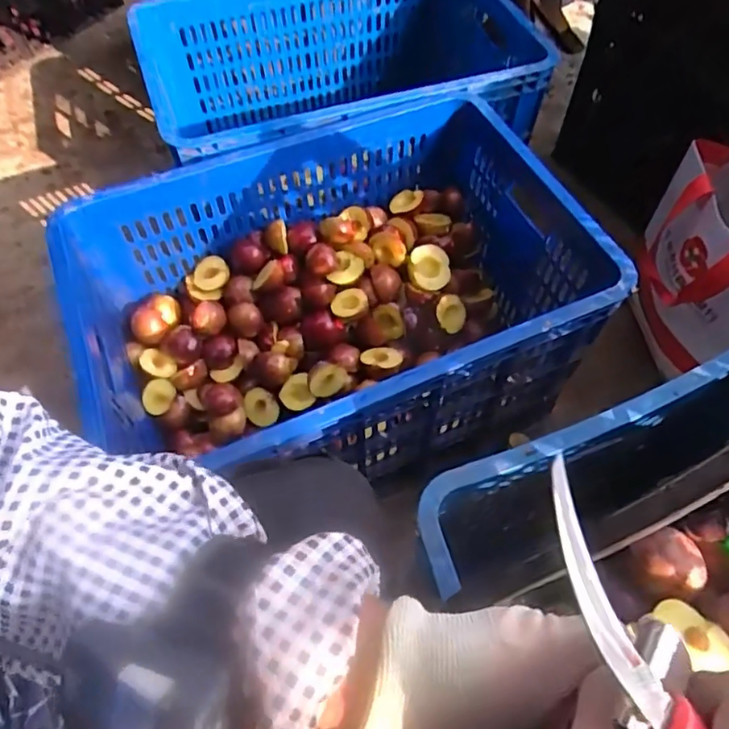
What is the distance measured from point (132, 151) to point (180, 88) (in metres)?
0.216

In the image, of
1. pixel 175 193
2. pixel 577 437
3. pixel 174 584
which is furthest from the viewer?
pixel 175 193

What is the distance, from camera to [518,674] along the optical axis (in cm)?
22.3

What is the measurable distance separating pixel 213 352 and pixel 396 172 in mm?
356

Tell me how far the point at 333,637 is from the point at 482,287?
0.655 m

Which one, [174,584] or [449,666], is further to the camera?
[174,584]

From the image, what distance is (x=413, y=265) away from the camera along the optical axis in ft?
2.429

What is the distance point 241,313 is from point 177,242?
0.119 metres

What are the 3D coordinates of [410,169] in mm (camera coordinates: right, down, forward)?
(65, -275, 795)

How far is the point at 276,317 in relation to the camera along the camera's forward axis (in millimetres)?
749

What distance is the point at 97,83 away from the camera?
47.71 inches

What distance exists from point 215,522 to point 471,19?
1040 millimetres

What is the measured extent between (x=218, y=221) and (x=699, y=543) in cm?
60.7

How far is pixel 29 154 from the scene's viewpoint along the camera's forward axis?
1.112m

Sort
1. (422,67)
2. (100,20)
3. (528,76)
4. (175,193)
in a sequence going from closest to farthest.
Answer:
1. (175,193)
2. (528,76)
3. (422,67)
4. (100,20)

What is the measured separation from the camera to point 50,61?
1.213 m

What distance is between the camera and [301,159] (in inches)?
27.54

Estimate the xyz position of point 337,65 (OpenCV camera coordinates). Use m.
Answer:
(-0.048, -0.543, 1.018)

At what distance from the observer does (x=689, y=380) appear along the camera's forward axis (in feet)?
1.641

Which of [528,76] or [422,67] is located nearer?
[528,76]

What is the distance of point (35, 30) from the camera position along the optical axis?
1.211 metres

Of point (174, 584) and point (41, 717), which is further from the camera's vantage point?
point (41, 717)

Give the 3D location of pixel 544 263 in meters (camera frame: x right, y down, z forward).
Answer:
(0.220, -0.124, 0.692)
